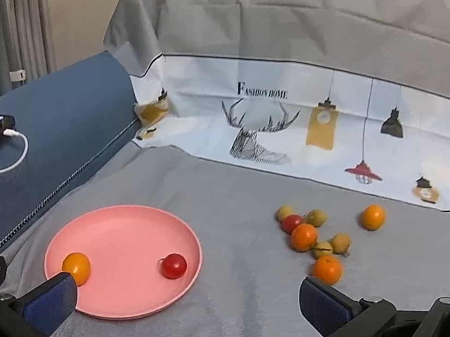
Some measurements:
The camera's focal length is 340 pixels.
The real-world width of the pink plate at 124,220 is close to 7.7 in.
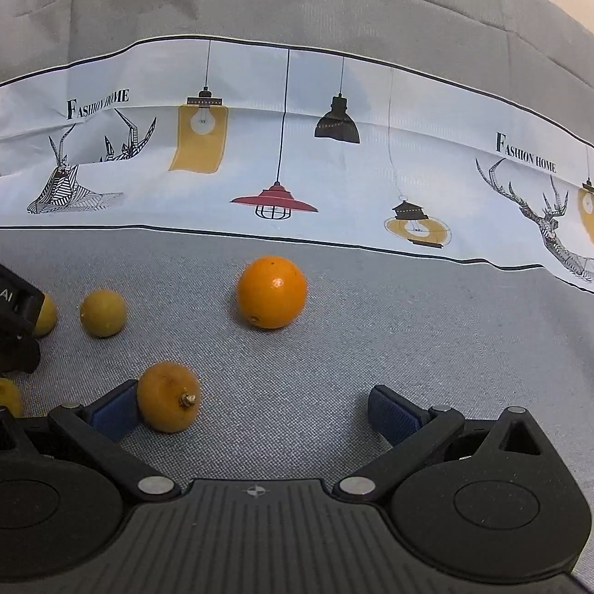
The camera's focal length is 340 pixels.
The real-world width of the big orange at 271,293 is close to 1.5 in.
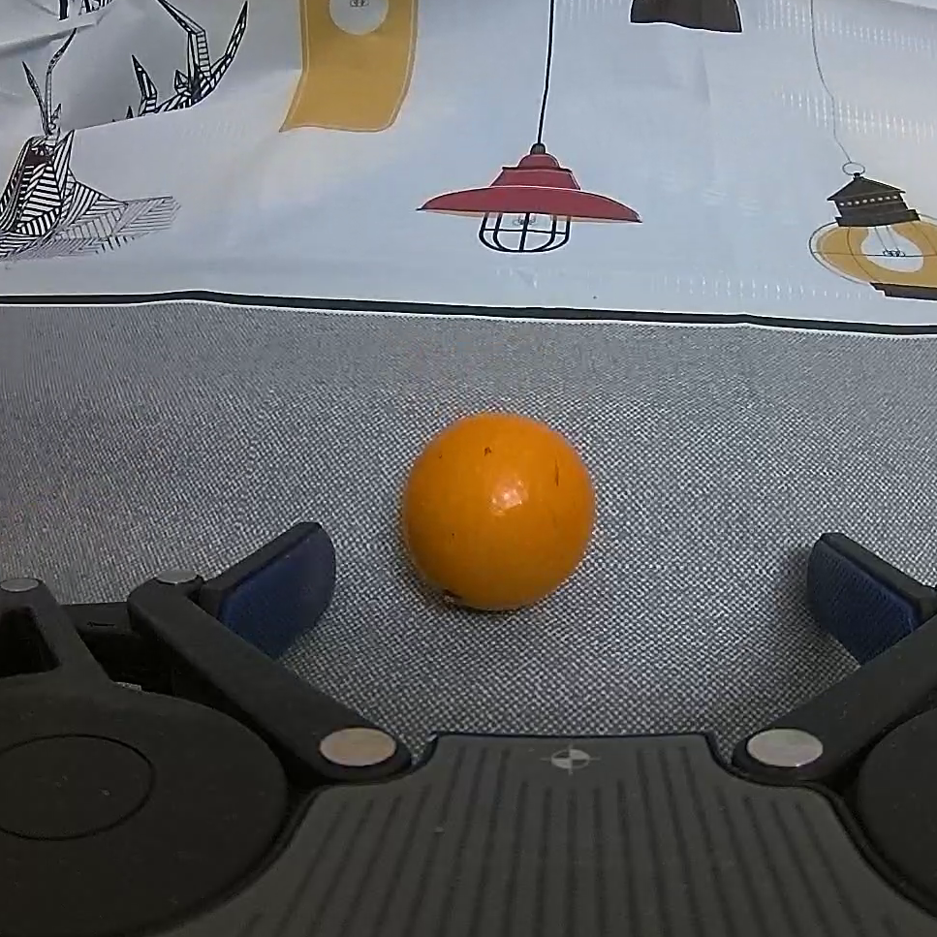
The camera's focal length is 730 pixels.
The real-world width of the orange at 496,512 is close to 1.4 in.
